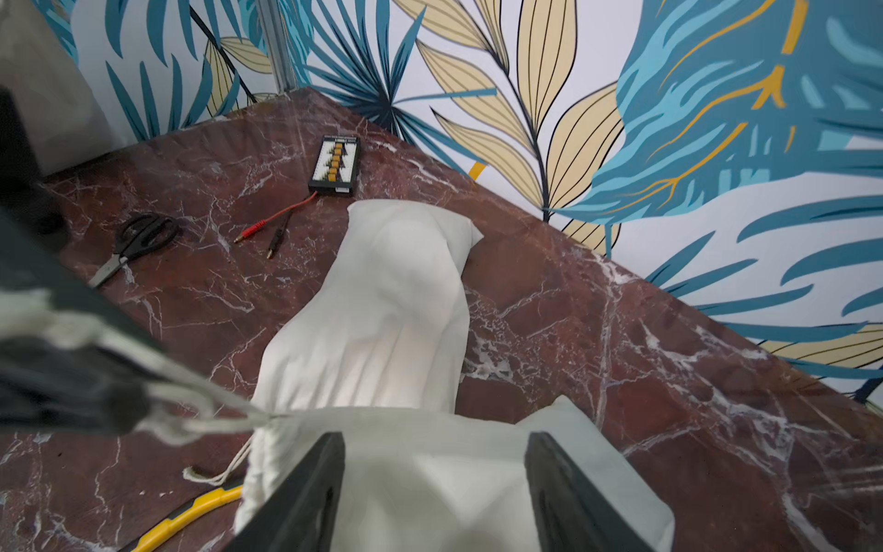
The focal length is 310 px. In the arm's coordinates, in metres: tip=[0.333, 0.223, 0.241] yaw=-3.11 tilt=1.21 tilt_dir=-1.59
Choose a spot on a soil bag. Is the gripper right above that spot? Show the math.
Soil bag: at (392, 296)
Where the gripper would land: (401, 528)
Error right in the image ≈ -0.025 m
Error up in the image ≈ 0.156 m
Image right, in the arm's axes = (cos(yaw), sin(yaw)) = (cos(-3.11), sin(-3.11)) = (-1.000, -0.032)
Image up, in the arm's axes = (-sin(yaw), cos(yaw)) = (0.032, -1.000)
Move = error right * image right + error up * image up = -0.025 * (-1.000, -0.032) + 0.156 * (0.032, -1.000) = (0.030, -0.155) m
New position = tip + move = (0.333, 0.223) + (0.030, -0.155) = (0.363, 0.068) m
Length of the move = sqrt(0.030^2 + (-0.155)^2) = 0.158 m
Lined up (within 0.02 m)? 0.158 >= 0.02, so no
